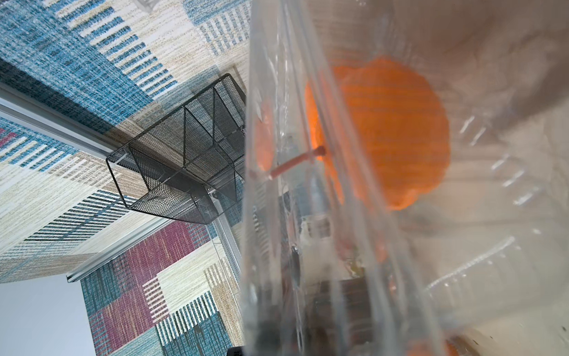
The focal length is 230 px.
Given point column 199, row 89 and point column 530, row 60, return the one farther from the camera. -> point column 199, row 89
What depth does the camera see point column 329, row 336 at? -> 9.7 centimeters
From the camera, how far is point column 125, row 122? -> 49.5 centimeters
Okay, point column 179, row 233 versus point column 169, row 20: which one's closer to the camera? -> point column 169, row 20
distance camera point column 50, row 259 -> 73.0 centimeters
